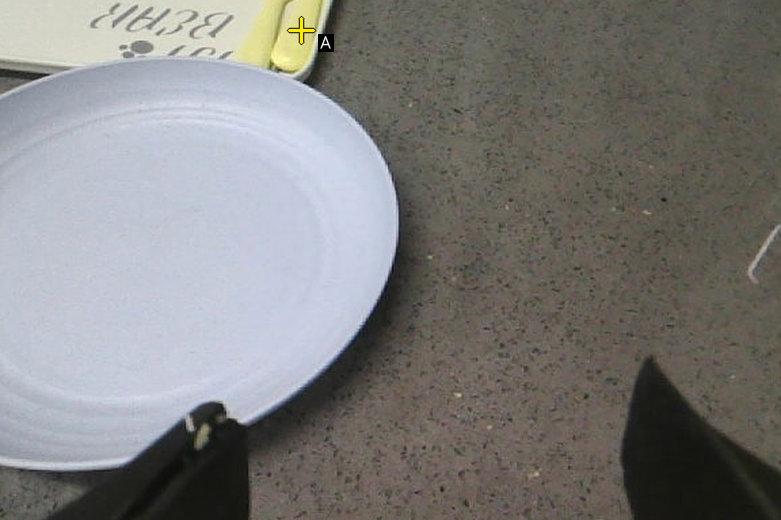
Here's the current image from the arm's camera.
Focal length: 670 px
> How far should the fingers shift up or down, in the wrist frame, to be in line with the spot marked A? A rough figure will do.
Moving 59 mm up aligns it.
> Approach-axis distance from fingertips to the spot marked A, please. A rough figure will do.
That'd be 343 mm.
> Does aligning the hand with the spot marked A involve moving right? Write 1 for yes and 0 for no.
0
